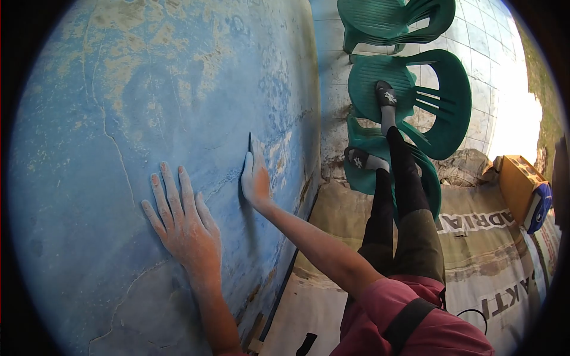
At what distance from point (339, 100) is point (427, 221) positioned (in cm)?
129.9

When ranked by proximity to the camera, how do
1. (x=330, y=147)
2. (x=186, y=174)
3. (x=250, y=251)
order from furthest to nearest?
(x=330, y=147) > (x=250, y=251) > (x=186, y=174)

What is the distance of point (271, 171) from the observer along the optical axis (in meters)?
0.623

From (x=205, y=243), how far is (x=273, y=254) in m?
0.532

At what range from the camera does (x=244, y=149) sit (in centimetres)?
43.5

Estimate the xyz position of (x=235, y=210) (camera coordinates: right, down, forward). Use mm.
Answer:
(-130, 65, 430)

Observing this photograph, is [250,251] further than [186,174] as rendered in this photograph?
Yes

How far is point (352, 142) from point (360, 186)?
290 mm

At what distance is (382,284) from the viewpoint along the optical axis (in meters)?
0.213

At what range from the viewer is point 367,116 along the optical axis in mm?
841

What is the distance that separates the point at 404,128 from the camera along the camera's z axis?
0.757 meters

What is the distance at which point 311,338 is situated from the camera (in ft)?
0.997

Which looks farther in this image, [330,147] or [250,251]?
[330,147]

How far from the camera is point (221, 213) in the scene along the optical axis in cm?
37.9

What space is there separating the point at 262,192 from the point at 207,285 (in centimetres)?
23.4

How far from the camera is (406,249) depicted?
0.411 m

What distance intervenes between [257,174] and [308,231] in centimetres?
17.3

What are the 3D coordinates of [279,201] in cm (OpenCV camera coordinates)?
(-3.9, 7.1, 72.8)

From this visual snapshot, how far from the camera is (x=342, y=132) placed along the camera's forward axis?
1534 millimetres

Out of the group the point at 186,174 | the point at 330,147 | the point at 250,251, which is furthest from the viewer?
the point at 330,147

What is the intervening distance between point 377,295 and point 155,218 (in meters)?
0.328

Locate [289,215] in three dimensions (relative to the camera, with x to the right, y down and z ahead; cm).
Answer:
(0.1, 6.5, 37.3)
